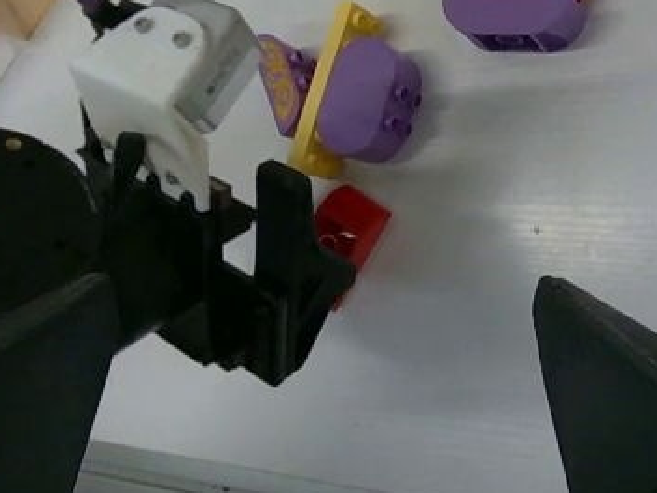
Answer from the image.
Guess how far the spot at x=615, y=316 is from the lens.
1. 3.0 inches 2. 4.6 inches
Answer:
2.
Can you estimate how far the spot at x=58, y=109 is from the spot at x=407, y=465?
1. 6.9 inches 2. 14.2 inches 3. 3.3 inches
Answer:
2.
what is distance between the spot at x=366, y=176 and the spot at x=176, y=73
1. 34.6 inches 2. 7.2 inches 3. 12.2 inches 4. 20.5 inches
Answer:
2.
